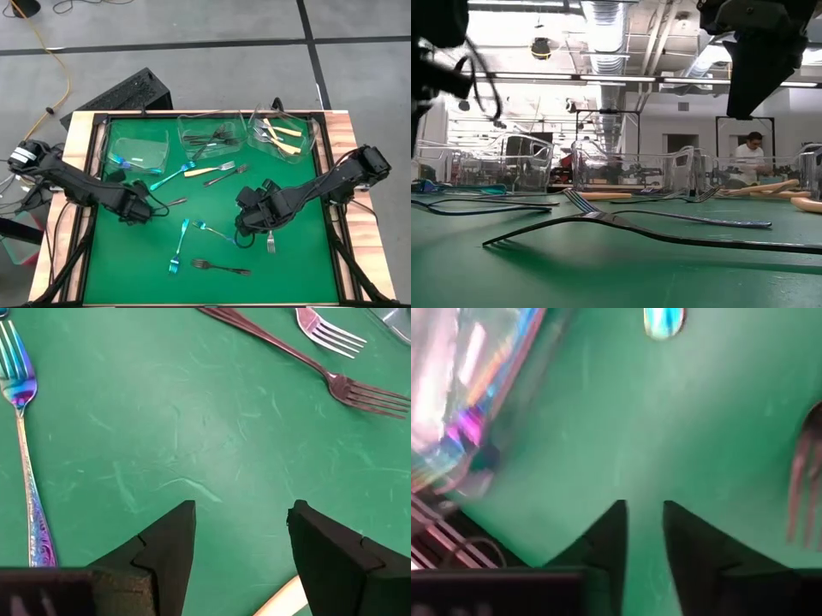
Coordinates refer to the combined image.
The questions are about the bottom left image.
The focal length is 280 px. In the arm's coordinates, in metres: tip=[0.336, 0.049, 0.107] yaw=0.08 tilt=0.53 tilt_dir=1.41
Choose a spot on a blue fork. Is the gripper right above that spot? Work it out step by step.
Blue fork: at (19, 438)
Going straight down, the gripper lands at: (209, 510)
Gap right in the picture: about -0.138 m
Gap up in the picture: about 0.051 m
Picture right, in the arm's axes = (cos(yaw), sin(yaw)) = (cos(0.08), sin(0.08)) = (0.997, 0.080)
Picture up, in the arm's axes = (-sin(yaw), cos(yaw)) = (-0.080, 0.997)
Move = gap right * picture right + gap up * picture up = -0.138 * (0.997, 0.080) + 0.051 * (-0.080, 0.997) = (-0.142, 0.040) m
New position = tip + move = (0.336, 0.049) + (-0.142, 0.040) = (0.194, 0.089) m
Distance to move = sqrt((-0.142)^2 + 0.040^2) = 0.148 m
Lined up (within 0.02 m)? 0.148 >= 0.02, so no
